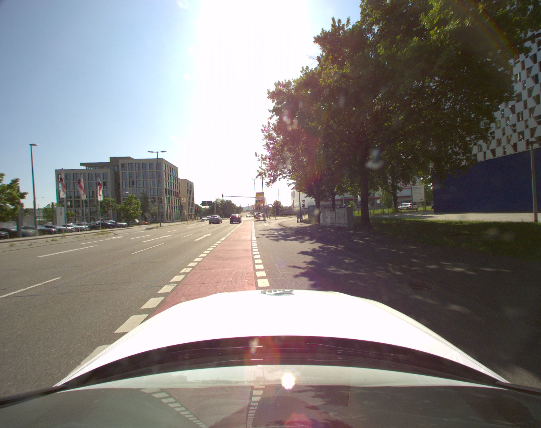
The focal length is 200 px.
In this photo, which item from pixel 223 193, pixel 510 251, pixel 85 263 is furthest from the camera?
pixel 223 193

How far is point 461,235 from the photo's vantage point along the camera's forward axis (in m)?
8.94

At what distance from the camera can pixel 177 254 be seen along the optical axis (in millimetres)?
7838

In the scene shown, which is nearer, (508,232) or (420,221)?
(508,232)

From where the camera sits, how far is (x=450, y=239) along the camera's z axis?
7.99 metres

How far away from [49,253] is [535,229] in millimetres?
20305

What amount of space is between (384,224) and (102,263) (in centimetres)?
1577

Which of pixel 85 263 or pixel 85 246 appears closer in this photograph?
pixel 85 263

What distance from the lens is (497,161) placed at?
1767 cm

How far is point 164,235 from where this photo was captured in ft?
54.6

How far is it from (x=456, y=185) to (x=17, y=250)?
3406cm

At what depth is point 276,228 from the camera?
70.0 ft

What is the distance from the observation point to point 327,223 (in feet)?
60.9

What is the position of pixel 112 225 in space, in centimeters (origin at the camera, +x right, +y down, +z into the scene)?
(-3198, 248, 3994)

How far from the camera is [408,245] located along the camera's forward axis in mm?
7957

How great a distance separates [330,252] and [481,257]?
13.7 ft

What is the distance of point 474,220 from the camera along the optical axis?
41.2 ft

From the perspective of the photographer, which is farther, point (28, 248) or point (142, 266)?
point (28, 248)

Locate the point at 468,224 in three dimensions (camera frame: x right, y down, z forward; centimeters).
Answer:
(1074, 63, 1121)

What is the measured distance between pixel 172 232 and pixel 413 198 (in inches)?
1321

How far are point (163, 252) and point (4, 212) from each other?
86.7ft

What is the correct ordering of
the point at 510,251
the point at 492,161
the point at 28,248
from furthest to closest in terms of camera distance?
the point at 492,161, the point at 28,248, the point at 510,251

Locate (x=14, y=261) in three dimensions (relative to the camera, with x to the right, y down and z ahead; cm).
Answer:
(-934, 173, 728)
